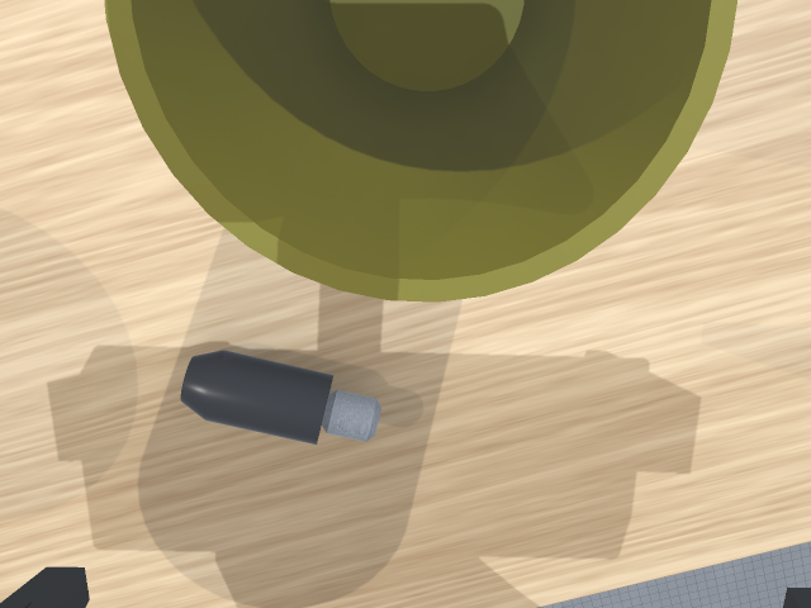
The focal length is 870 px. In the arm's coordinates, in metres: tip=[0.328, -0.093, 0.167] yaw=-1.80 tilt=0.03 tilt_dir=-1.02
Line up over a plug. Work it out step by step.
Plug: pixel (275, 398)
Spot straight below the gripper: (433, 279)
Error right in the image ≈ -0.039 m
Error up in the image ≈ -0.026 m
Image right, in the arm's axes = (cos(yaw), sin(yaw)) = (cos(-1.80), sin(-1.80)) = (-0.227, -0.974)
Image up, in the arm's axes = (-sin(yaw), cos(yaw)) = (0.974, -0.227)
Move = error right × image right + error up × image up = -0.039 × (-0.227, -0.974) + (-0.026) × (0.974, -0.227) = (-0.016, 0.044) m
Goal = tip + move = (0.328, -0.093) + (-0.016, 0.044) = (0.312, -0.049) m
Length of the move = √((-0.016)² + 0.044²) = 0.047 m
Lined up before the move (within 0.02 m)? 0.047 ≥ 0.02, so no
